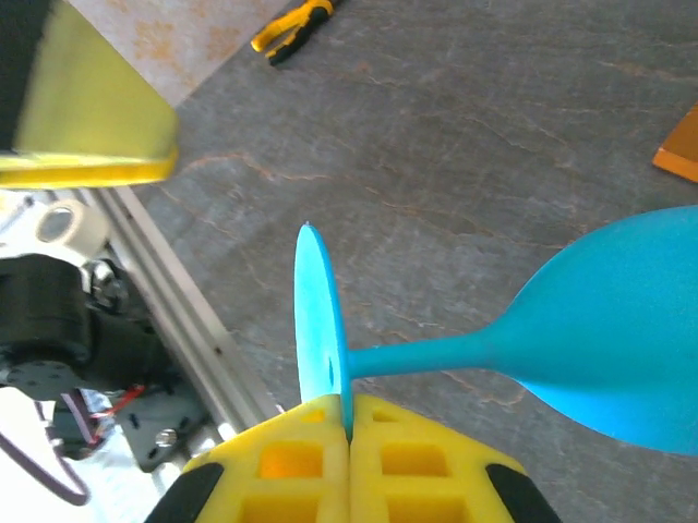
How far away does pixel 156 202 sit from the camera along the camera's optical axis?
0.465 metres

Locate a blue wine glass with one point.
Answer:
(622, 349)

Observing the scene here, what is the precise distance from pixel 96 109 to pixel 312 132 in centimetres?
33.6

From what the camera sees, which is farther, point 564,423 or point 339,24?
point 339,24

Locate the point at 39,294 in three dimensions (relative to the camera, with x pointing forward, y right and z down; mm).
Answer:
(280, -208, 24)

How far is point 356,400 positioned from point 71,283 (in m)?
0.294

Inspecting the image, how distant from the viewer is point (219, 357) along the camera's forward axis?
368mm

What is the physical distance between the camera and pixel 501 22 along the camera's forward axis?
0.402 m

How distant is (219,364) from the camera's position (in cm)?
36.5

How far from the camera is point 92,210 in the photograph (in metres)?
0.465

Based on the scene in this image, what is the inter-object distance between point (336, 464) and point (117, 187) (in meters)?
0.525

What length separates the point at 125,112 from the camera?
0.111 m

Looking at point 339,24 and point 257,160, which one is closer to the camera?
point 257,160

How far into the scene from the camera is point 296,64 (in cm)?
47.5

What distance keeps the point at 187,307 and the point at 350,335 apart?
168 millimetres

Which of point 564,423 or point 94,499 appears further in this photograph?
point 94,499

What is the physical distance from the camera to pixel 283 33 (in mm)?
497

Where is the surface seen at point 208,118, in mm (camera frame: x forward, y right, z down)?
(489, -167, -161)
